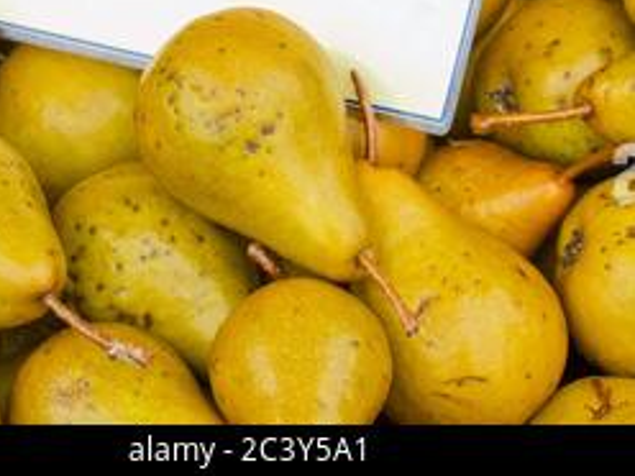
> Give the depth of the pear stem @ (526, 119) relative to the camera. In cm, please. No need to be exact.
Somewhere near 82 centimeters.
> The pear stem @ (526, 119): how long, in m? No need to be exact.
Estimated 0.04 meters.
